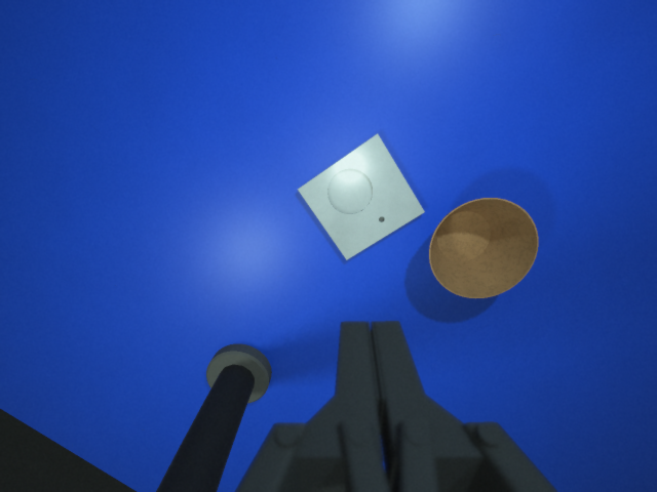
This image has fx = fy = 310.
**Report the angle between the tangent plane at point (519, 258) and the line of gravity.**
Approx. 21 deg

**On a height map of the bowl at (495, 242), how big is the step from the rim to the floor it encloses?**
Approx. 0.054 meters

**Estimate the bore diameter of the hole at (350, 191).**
Approx. 0.053 meters

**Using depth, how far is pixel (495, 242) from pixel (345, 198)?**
Approx. 0.186 meters

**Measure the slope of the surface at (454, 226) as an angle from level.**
Approx. 0 deg

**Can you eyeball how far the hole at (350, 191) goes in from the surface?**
Approx. 0.003 meters

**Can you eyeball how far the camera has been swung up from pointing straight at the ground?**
Approx. 17 deg

